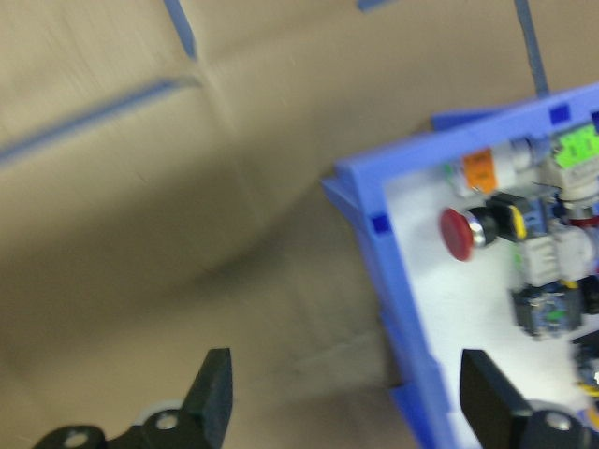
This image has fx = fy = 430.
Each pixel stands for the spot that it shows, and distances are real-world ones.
range the point at (306, 70) to the point at (271, 123) = 4.6 cm.
sensor-to-point at (10, 396) distance = 35.2 cm.
camera depth of the point at (250, 70) = 31.4 cm.
the point at (546, 424) compared to the point at (306, 70), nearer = The point at (546, 424).
depth of the point at (271, 123) = 32.2 cm.
the point at (545, 17) depth value = 31.8 cm.
the point at (314, 354) distance to camera = 36.2 cm.
